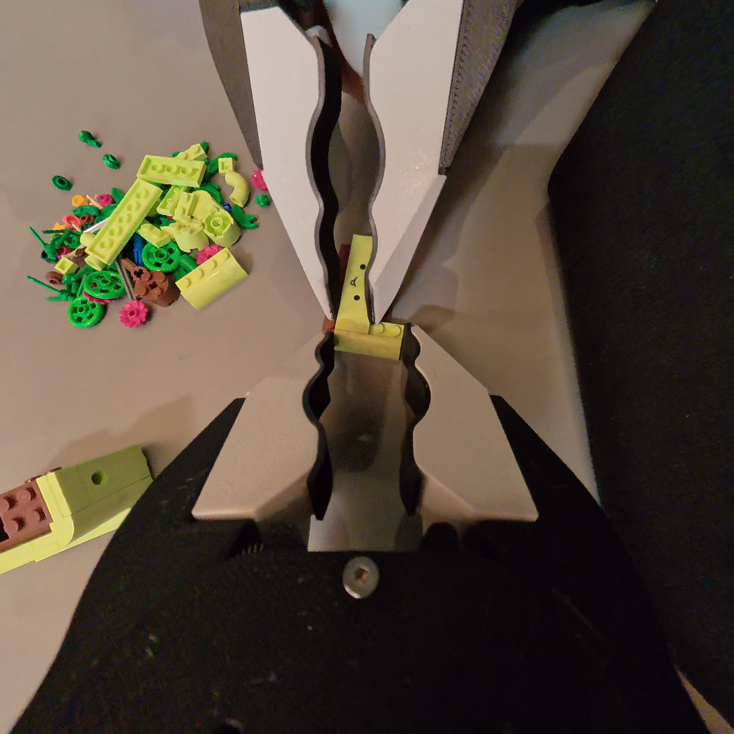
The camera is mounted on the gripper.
1. Measured from the camera, is the spot at (21, 550) farther than the spot at (137, 487)? Return a boolean.
false
2. How far is the spot at (710, 242) from where the picture was taken?
approximately 10.0 centimeters
3. What's the distance to the spot at (698, 298) from the camera position?
approximately 10.2 centimeters
